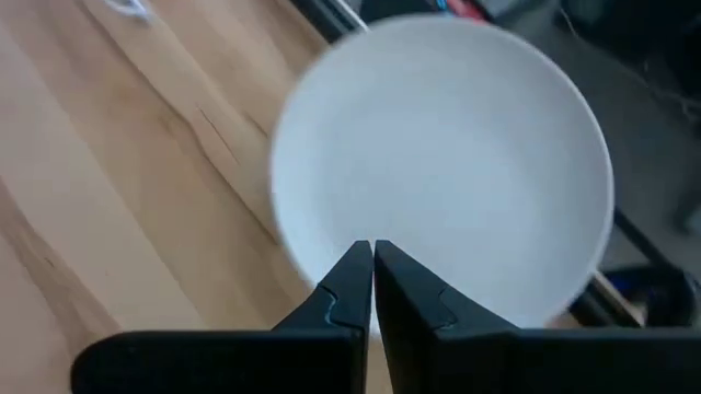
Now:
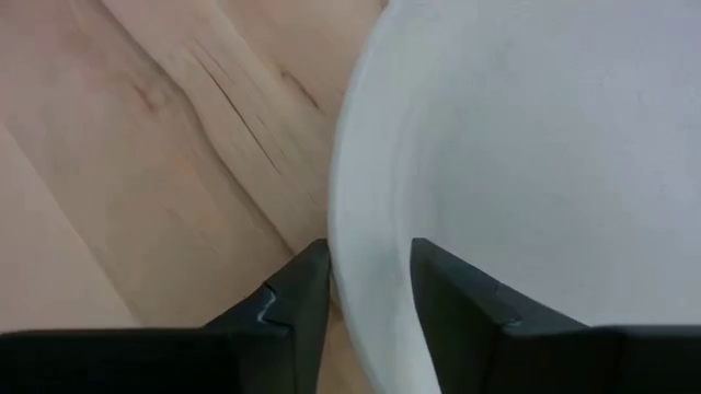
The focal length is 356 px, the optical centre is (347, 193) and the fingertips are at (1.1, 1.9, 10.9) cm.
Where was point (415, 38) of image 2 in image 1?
[317, 95]
